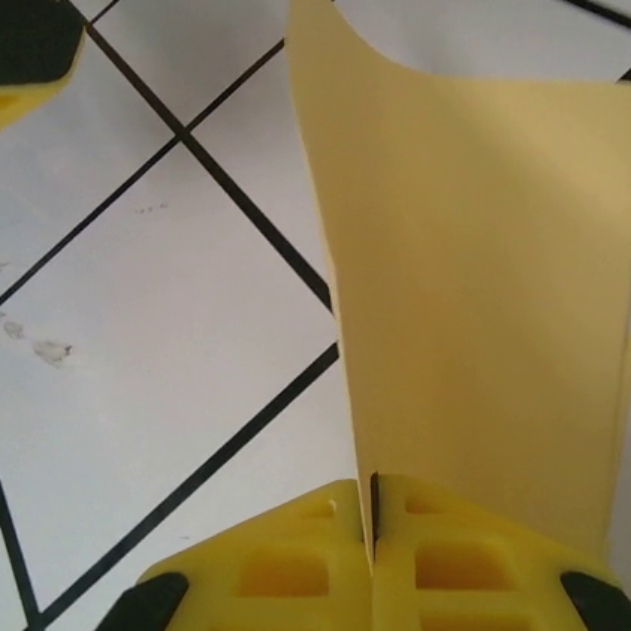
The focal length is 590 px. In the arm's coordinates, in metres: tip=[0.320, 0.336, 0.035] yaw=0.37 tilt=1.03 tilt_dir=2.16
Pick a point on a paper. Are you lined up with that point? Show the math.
Paper: at (477, 199)
Going straight down, the gripper lands at: (415, 533)
Gap right in the picture ≈ 0.021 m
Gap up in the picture ≈ 0.069 m
Picture right, in the arm's axes = (cos(yaw), sin(yaw)) = (cos(0.37), sin(0.37)) = (0.932, 0.362)
Picture up, in the arm's axes = (-sin(yaw), cos(yaw)) = (-0.362, 0.932)
Move = gap right · picture right + gap up · picture up = 0.021 · (0.932, 0.362) + 0.069 · (-0.362, 0.932) = (-0.005, 0.072) m
Goal = tip + move = (0.320, 0.336) + (-0.005, 0.072) = (0.315, 0.408) m
Distance to move = √((-0.005)² + 0.072²) = 0.072 m
Lined up (within 0.02 m)? 0.072 ≥ 0.02, so no
